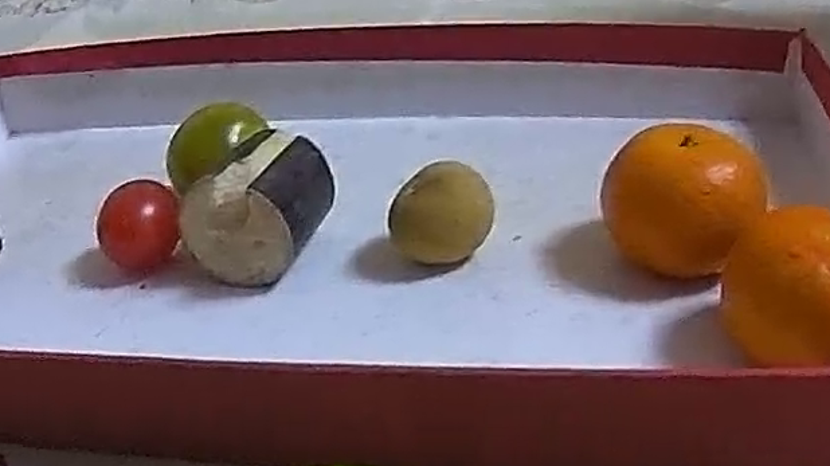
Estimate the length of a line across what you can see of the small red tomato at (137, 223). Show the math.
True size: about 2.7 cm
Edge pixels: (137, 180), (137, 273)
Size in the image = 273 - 180 = 93 px
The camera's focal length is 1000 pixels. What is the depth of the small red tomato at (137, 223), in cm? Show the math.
Depth = focal length * true size / size in the image = 1000 * 2.7 / 93 = 29.0 cm
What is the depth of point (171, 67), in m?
0.38
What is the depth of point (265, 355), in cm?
25.2
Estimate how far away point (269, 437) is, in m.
0.21
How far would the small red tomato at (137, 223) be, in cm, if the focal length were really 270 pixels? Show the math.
Depth = focal length * true size / size in the image = 270 * 2.7 / 93 = 7.8 cm
